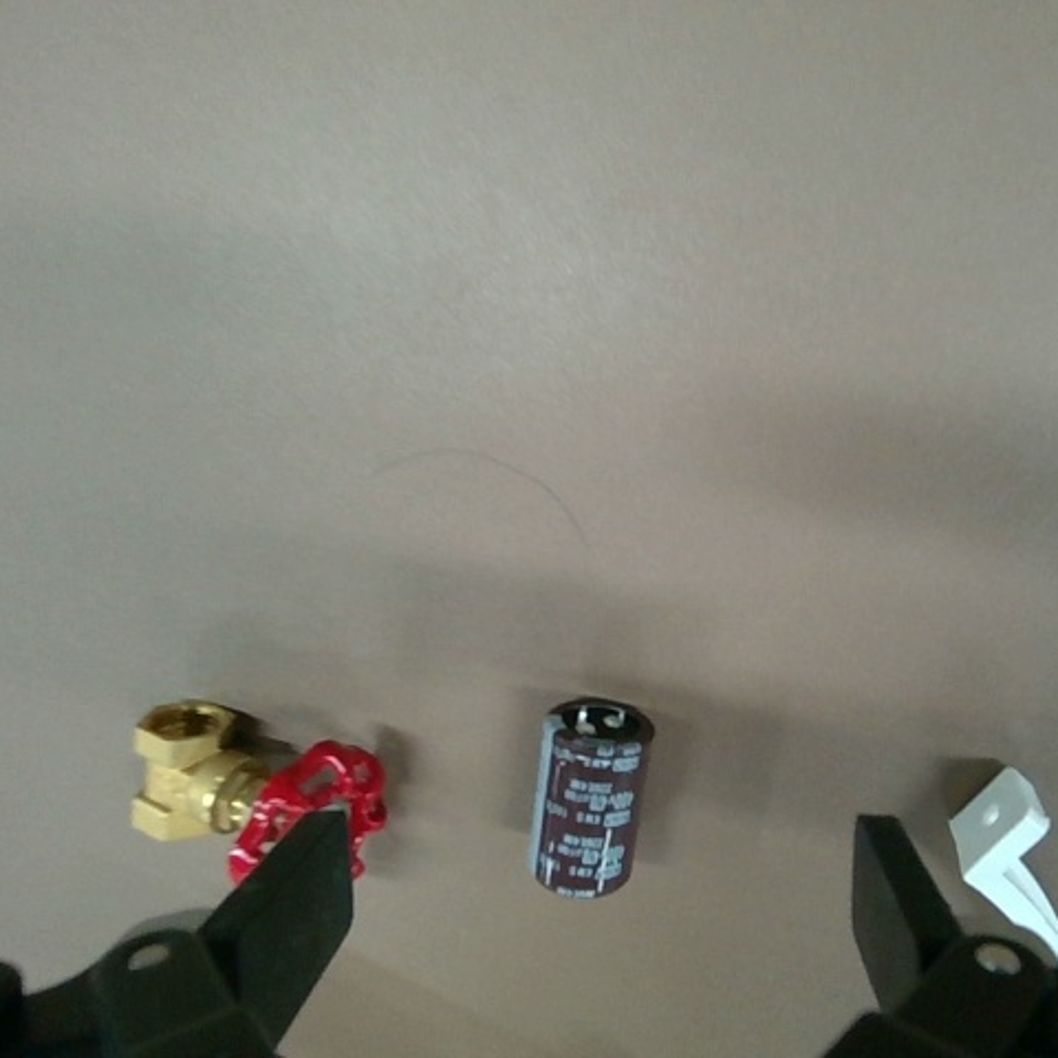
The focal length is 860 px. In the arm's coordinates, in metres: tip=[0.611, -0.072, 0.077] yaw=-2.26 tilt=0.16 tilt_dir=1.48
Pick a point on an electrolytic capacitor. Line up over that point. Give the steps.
Electrolytic capacitor: pixel (587, 801)
Going straight down, the gripper lands at: (650, 722)
Offset right in the image ~ -0.015 m
Offset up in the image ~ -0.016 m
Image right, in the arm's axes = (cos(yaw), sin(yaw)) = (cos(-2.26), sin(-2.26)) = (-0.636, -0.772)
Image up, in the arm's axes = (-sin(yaw), cos(yaw)) = (0.772, -0.636)
Move = offset right * image right + offset up * image up = -0.015 * (-0.636, -0.772) + (-0.016) * (0.772, -0.636) = (-0.003, 0.022) m
Goal = tip + move = (0.611, -0.072) + (-0.003, 0.022) = (0.608, -0.050) m
Length of the move = sqrt((-0.003)**2 + 0.022**2) = 0.022 m
Already lined up (within 0.02 m)? 0.022 >= 0.02, so no
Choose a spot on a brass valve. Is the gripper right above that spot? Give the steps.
Brass valve: pixel (192, 772)
Going straight down, the gripper lands at: (650, 722)
Offset right in the image ~ -0.132 m
Offset up in the image ~ -0.017 m
Image right, in the arm's axes = (cos(yaw), sin(yaw)) = (cos(-2.26), sin(-2.26)) = (-0.636, -0.772)
Image up, in the arm's axes = (-sin(yaw), cos(yaw)) = (0.772, -0.636)
Move = offset right * image right + offset up * image up = -0.132 * (-0.636, -0.772) + (-0.017) * (0.772, -0.636) = (0.071, 0.113) m
Goal = tip + move = (0.611, -0.072) + (0.071, 0.113) = (0.682, 0.041) m
Length of the move = sqrt(0.071**2 + 0.113**2) = 0.133 m
Lined up (within 0.02 m)? 0.133 >= 0.02, so no
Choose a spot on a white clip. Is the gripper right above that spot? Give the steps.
White clip: pixel (1001, 823)
Going straight down, the gripper lands at: (650, 722)
Offset right in the image ~ 0.090 m
Offset up in the image ~ -0.020 m
Image right, in the arm's axes = (cos(yaw), sin(yaw)) = (cos(-2.26), sin(-2.26)) = (-0.636, -0.772)
Image up, in the arm's axes = (-sin(yaw), cos(yaw)) = (0.772, -0.636)
Move = offset right * image right + offset up * image up = 0.090 * (-0.636, -0.772) + (-0.020) * (0.772, -0.636) = (-0.073, -0.057) m
Goal = tip + move = (0.611, -0.072) + (-0.073, -0.057) = (0.538, -0.129) m
Length of the move = sqrt((-0.073)**2 + (-0.057)**2) = 0.093 m
Lined up (within 0.02 m)? 0.093 >= 0.02, so no
